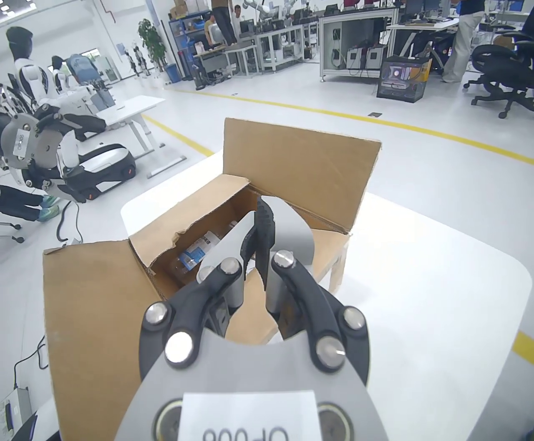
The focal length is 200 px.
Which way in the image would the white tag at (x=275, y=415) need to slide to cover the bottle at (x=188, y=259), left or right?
left
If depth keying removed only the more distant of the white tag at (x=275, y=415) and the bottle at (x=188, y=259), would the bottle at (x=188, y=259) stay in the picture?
no
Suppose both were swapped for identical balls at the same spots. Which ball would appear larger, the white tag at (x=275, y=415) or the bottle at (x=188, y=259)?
the white tag
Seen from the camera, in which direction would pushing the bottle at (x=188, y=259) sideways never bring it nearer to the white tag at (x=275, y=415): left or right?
left
